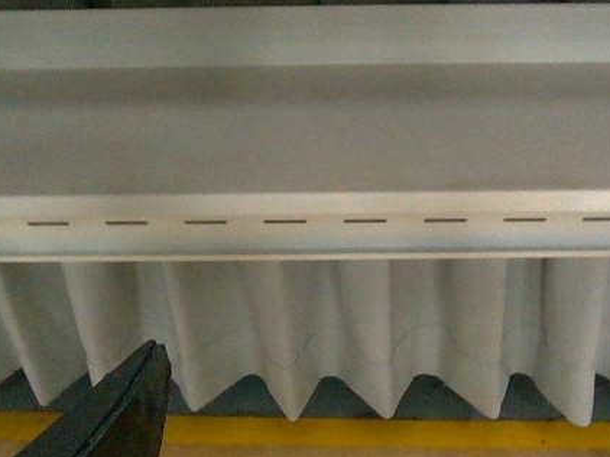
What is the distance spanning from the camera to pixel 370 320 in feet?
2.509

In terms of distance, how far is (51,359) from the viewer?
867mm

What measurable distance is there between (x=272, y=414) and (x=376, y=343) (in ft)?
0.638

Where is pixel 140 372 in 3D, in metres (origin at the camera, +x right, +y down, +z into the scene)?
(-0.025, 0.022, 0.090)

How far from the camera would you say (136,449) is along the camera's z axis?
87 mm

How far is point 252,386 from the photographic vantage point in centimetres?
86.6

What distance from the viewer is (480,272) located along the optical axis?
2.371ft

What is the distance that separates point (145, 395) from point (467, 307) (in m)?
0.727

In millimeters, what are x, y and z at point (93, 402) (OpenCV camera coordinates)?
(-30, 25, 83)

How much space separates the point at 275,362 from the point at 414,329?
0.204 m

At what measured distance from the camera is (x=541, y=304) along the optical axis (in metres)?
0.789

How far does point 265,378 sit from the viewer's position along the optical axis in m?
0.850

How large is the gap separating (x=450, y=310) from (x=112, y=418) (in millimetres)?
761

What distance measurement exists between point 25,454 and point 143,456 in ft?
0.063

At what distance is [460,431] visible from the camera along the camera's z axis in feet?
2.661

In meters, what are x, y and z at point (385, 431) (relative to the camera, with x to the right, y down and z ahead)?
(0.114, 0.288, 0.816)

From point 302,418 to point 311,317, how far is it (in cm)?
15.7

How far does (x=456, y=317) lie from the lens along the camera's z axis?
31.19 inches
